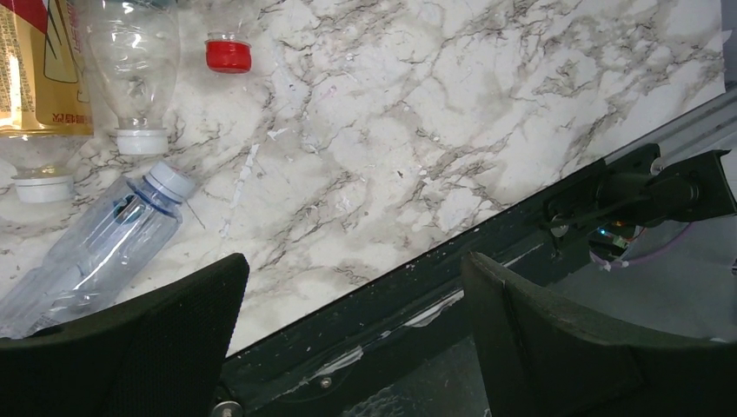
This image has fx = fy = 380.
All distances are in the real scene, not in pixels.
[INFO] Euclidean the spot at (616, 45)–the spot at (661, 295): 15.2 in.
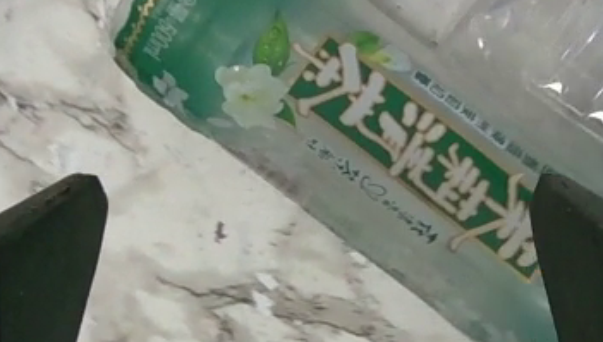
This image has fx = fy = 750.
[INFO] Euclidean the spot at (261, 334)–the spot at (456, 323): 4.2 in.
